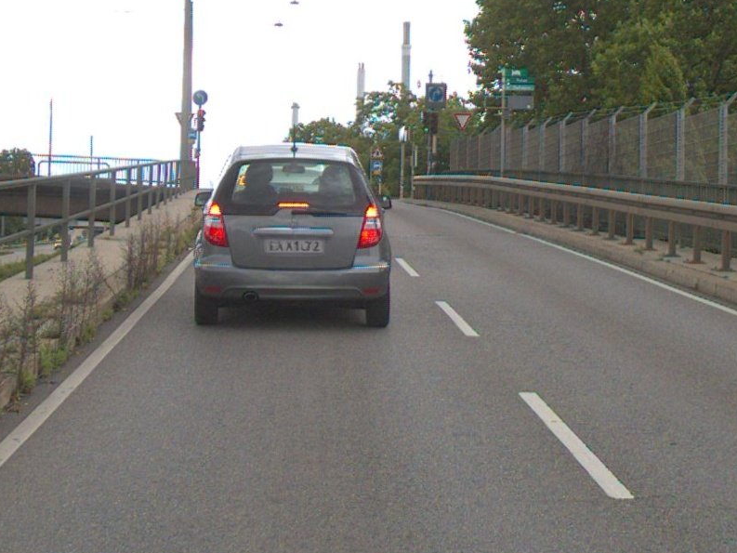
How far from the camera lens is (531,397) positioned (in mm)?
9900

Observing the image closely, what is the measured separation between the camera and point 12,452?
785cm

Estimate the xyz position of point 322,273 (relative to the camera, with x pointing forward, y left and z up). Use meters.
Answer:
(12.88, 0.40, 0.02)

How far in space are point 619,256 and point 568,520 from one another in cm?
1619

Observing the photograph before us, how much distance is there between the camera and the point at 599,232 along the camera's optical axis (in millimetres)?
27036

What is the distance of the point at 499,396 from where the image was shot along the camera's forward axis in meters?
9.91

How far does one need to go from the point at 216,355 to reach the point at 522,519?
5.45 metres

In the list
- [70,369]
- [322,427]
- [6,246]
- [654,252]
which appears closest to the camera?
[322,427]

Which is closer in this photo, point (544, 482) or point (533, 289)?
point (544, 482)

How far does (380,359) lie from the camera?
457 inches

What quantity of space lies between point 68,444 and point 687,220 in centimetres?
1393

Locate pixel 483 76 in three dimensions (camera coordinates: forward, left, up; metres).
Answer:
(50.38, -3.88, 6.43)

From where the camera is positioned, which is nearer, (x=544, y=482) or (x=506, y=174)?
(x=544, y=482)

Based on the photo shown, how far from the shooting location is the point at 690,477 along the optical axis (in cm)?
757

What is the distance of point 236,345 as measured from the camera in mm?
12197

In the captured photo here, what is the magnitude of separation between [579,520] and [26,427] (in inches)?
136

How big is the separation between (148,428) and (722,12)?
33.6 m

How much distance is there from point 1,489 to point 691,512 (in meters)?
3.15

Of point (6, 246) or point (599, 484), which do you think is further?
point (6, 246)

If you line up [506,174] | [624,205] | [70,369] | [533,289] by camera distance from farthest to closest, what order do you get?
[506,174], [624,205], [533,289], [70,369]

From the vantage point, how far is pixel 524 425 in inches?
346

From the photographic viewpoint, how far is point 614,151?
29.7 metres

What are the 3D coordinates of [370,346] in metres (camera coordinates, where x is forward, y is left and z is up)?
(12.47, -0.01, -0.55)
